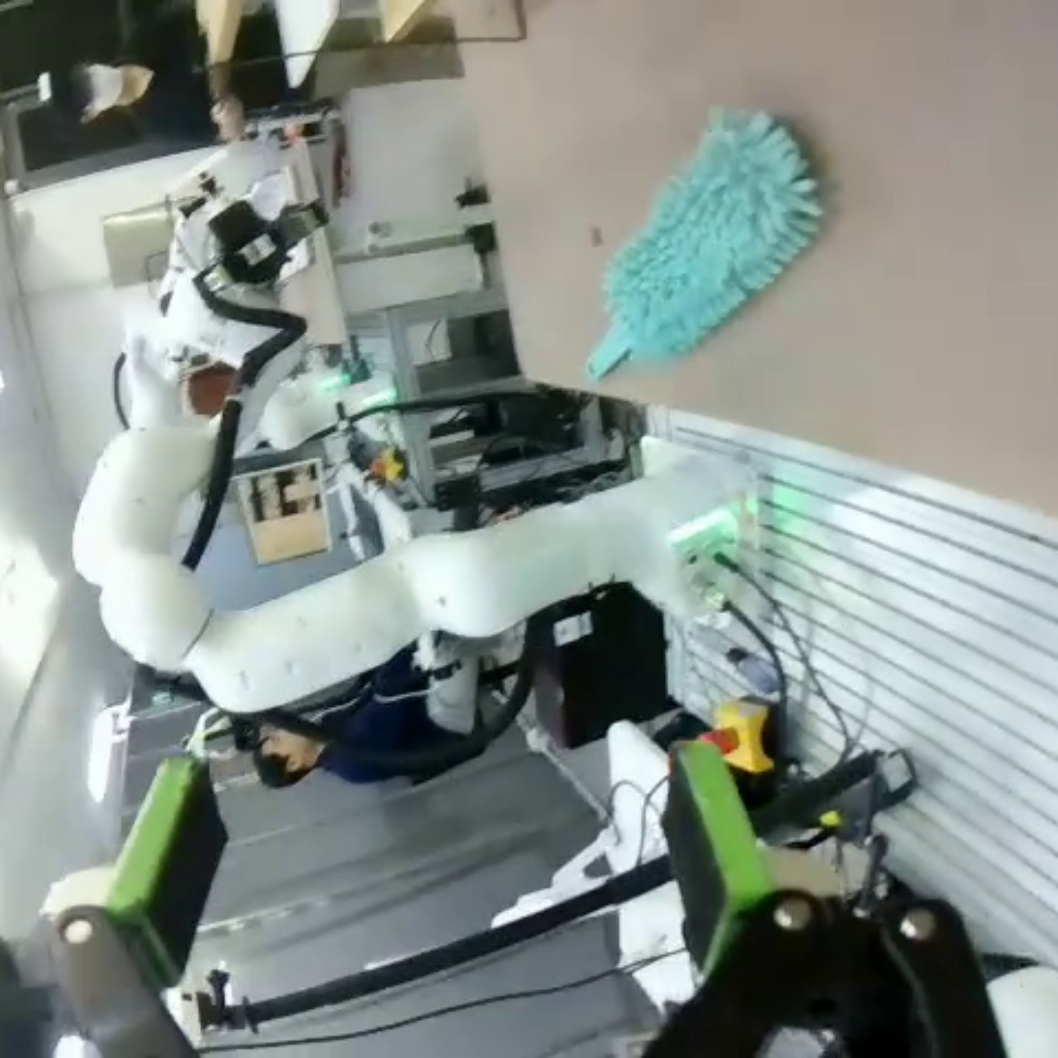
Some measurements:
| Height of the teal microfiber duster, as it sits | 47 mm. |
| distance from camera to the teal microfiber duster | 506 mm. |
